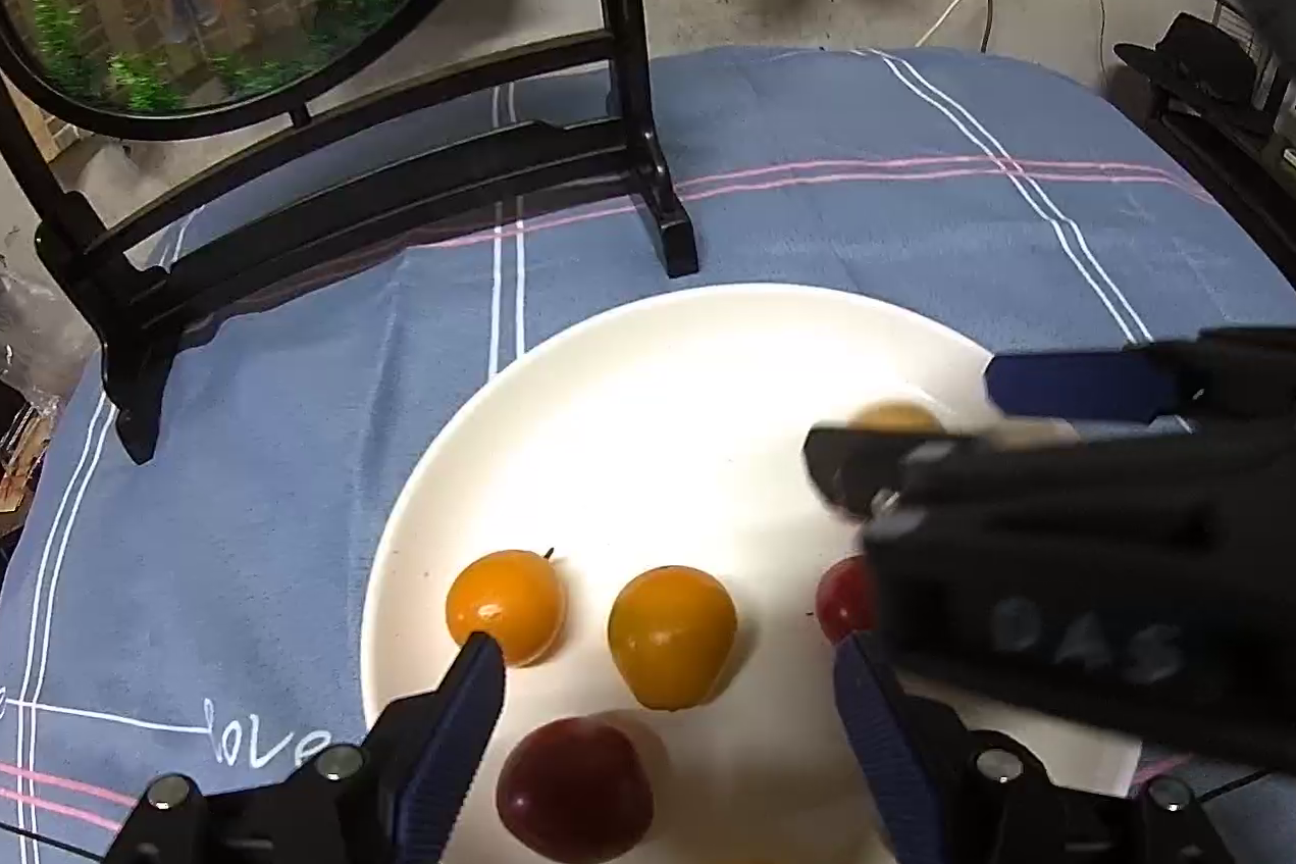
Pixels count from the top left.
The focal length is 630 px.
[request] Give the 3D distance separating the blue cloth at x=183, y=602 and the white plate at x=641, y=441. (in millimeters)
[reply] 223 mm
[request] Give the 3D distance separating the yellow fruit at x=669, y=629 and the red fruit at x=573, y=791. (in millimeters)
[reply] 51 mm
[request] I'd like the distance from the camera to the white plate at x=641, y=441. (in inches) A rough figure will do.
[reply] 9 in
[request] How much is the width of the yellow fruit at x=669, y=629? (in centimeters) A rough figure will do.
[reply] 4 cm
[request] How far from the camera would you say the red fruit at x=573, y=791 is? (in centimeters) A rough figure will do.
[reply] 14 cm
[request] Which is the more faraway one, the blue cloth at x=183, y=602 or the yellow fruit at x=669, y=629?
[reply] the blue cloth
